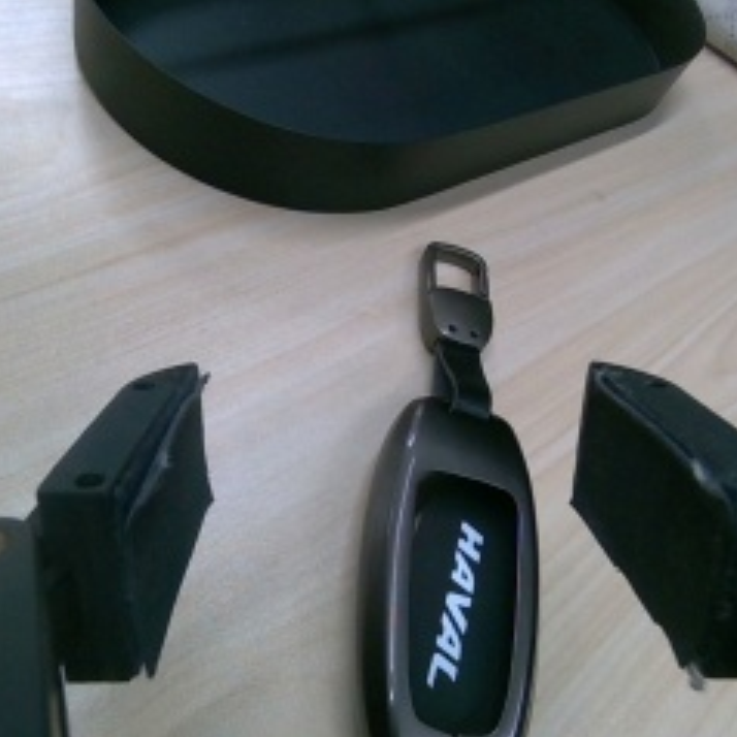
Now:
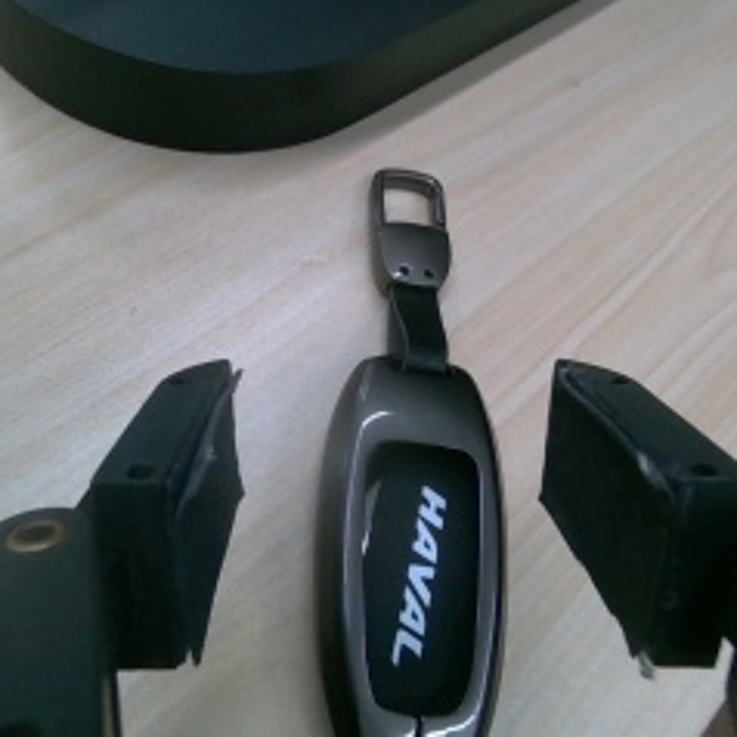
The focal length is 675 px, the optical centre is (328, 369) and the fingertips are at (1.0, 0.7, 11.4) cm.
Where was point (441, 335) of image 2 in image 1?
[485, 387]
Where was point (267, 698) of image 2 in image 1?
[296, 711]
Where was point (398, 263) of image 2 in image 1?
[447, 321]
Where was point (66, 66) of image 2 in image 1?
[170, 114]
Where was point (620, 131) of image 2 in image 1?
[640, 242]
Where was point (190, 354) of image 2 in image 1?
[251, 377]
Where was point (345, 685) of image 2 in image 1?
[383, 699]
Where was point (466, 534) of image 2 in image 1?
[502, 570]
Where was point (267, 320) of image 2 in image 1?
[323, 357]
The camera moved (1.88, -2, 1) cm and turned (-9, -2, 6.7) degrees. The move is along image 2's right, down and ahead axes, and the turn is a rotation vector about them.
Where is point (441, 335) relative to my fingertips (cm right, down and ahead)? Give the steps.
In image 1: (485, 387)
Lens distortion: small
With the camera's turn undone = (485, 387) rotated by (9, 2, -6.7) degrees = (507, 260)
Parallax in y = 260 - 335 = -75 px
Pixels from centre = 260 - 369 = -109 px
Depth = (focal length * move down - pixels from centre * move ahead) / parallax = (675 * (-2) - (-109) * 1) / (-75) = (-1350 - (-109)) / (-75) = -1241 / (-75) = 16.5 cm
Right of the camera = (x - centre x) * depth / focal length = (441 - 328) * 16.5 / 675 = 2.8 cm
Down from the camera = (y - centre y) * depth / focal length = (335 - 369) * 16.5 / 675 = -0.8 cm
Offset = (right, down, depth) - fingertips = (2.8, -0.8, 16.5) - (1.0, 0.7, 11.4) = (1.8, -1.5, 5.1) cm
Between the fingers? no
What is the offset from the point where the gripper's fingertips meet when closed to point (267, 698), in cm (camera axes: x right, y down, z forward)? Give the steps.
In image 1: (296, 711)
Lens distortion: small
With the camera's turn undone = (296, 711) rotated by (9, 2, -6.7) degrees = (352, 587)
Parallax in y = 587 - 698 = -111 px
Pixels from centre = 587 - 369 = 218 px
Depth = (focal length * move down - pixels from centre * move ahead) / parallax = (675 * (-2) - 218 * 1) / (-111) = (-1350 - 218) / (-111) = -1568 / (-111) = 14.1 cm
Right of the camera = (x - centre x) * depth / focal length = (267 - 328) * 14.1 / 675 = -1.3 cm
Down from the camera = (y - centre y) * depth / focal length = (698 - 369) * 14.1 / 675 = 6.9 cm
Offset = (right, down, depth) - fingertips = (-1.3, 6.9, 14.1) - (1.0, 0.7, 11.4) = (-2.3, 6.2, 2.7) cm
Between the fingers? no
